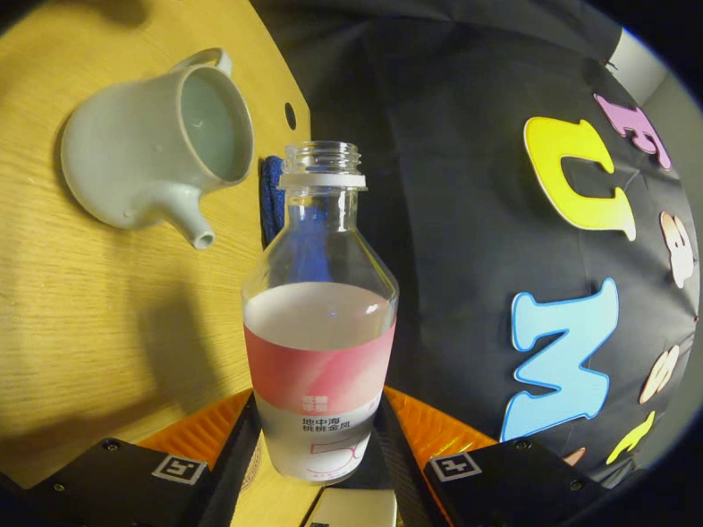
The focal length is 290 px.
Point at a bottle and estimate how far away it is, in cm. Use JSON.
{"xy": [318, 288], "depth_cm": 8.7}
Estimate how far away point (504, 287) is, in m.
0.421
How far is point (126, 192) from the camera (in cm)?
9.0
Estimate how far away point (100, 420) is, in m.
0.098
